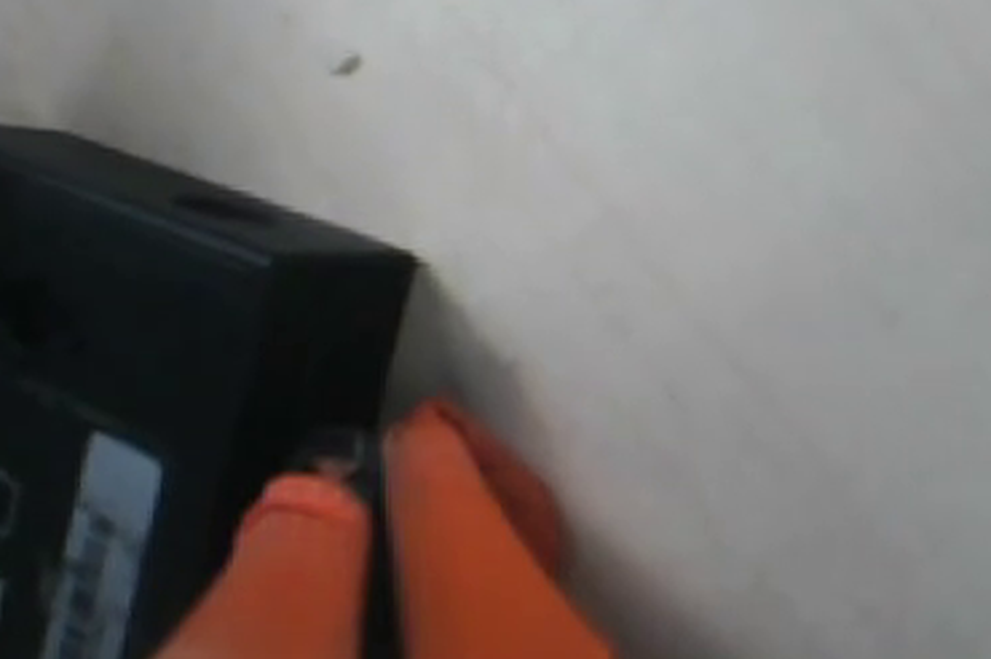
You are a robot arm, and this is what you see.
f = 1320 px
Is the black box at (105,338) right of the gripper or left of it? left
